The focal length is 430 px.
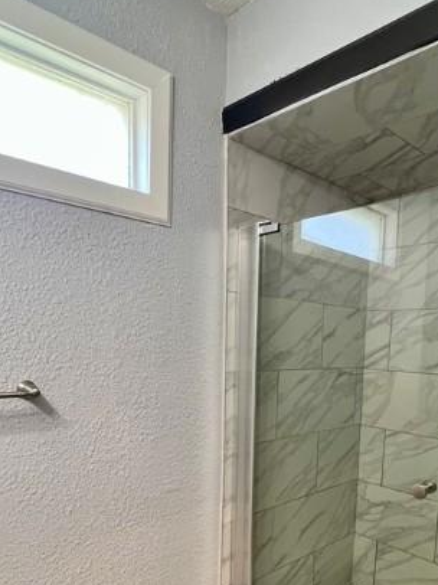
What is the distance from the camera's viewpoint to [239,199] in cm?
165

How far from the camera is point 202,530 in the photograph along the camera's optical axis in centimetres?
140

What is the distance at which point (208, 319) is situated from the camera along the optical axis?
151 centimetres

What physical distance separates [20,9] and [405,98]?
3.32 ft

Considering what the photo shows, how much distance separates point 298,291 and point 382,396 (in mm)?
680

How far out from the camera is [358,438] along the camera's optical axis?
1.99 metres

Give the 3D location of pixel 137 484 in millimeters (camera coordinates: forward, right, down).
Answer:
(1266, -257, 615)

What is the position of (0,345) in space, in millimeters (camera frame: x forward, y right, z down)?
(1105, -537, 149)

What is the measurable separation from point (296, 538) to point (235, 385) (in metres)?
0.82

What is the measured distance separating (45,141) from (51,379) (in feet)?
2.11

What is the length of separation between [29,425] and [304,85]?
1.21 meters

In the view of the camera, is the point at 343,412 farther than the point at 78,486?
Yes

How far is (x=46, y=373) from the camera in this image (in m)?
1.16

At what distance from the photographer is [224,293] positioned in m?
1.55

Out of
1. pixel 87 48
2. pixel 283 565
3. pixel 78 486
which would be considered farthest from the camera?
pixel 283 565

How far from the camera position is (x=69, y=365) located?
120 cm

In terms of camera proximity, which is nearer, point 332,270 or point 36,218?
point 36,218

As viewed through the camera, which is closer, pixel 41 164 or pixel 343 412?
pixel 41 164

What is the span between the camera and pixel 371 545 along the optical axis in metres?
1.86

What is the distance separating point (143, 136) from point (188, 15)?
0.42m

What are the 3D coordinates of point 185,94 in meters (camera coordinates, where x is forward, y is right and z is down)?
(1.55, -0.09, -0.58)

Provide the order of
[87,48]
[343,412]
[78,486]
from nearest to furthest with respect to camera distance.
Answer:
[78,486], [87,48], [343,412]

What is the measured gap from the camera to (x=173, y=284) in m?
1.44
